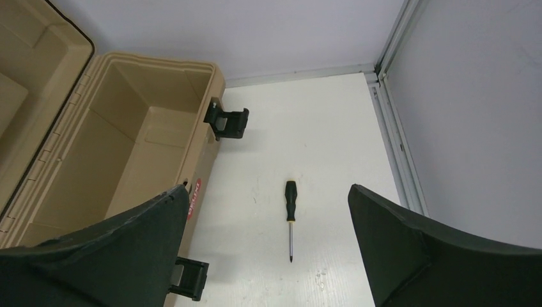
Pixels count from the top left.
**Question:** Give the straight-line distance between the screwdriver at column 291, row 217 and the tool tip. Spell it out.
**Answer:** forty centimetres

